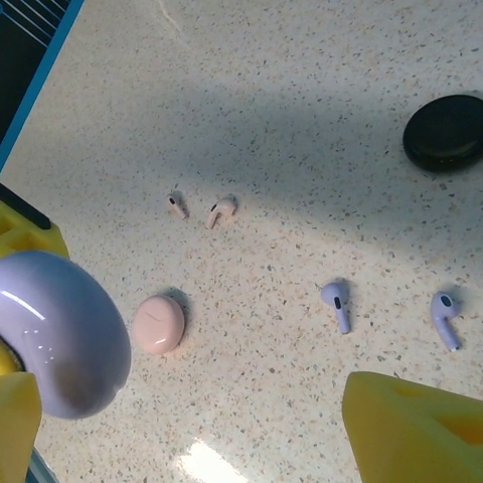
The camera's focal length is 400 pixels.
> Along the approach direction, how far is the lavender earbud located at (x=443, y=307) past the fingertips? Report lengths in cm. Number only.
10.8
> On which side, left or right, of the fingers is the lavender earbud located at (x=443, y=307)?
right
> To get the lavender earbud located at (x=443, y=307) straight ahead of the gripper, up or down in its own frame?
down
